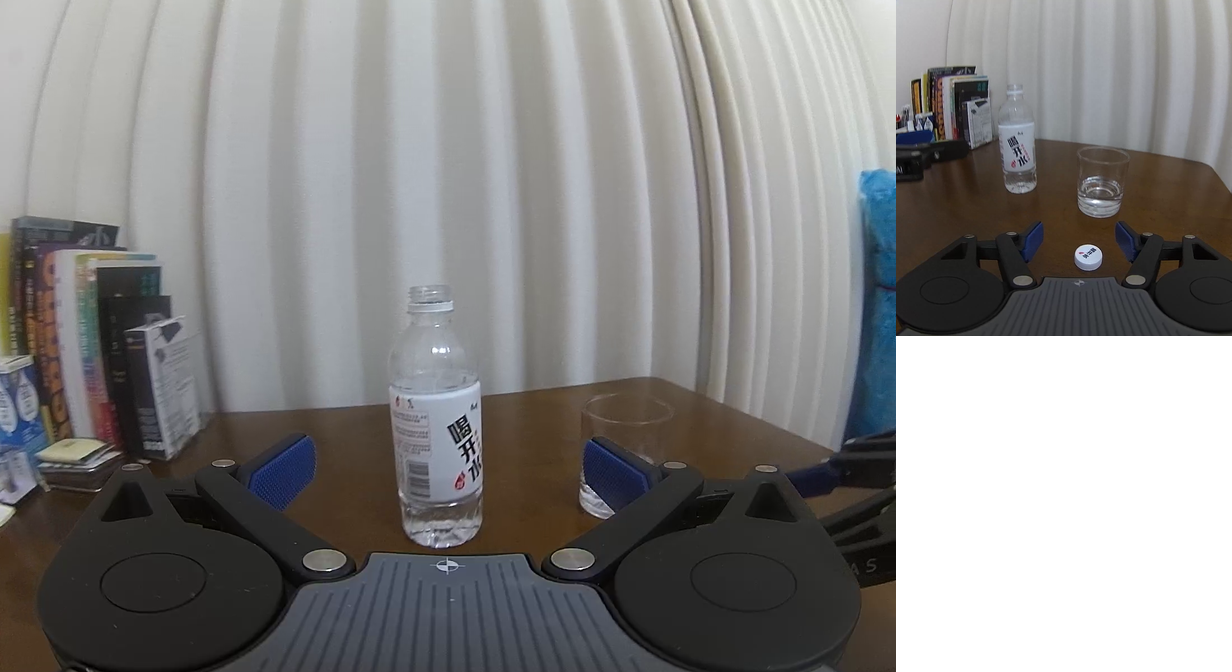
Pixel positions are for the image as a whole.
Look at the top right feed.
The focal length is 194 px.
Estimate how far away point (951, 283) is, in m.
0.047
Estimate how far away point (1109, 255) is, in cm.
20.3
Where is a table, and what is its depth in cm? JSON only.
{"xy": [1184, 196], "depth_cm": 32.3}
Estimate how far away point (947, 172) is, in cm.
38.0
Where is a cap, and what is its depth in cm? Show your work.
Position in the image: (1088, 256)
Endpoints: (1073, 257), (1103, 257)
Size in pixels = 1103 - 1073 = 30 px
Physical size ≈ 2.9 cm
Depth = focal length · physical size / size in pixels = 194 · 2.9 / 30 = 18.8 cm
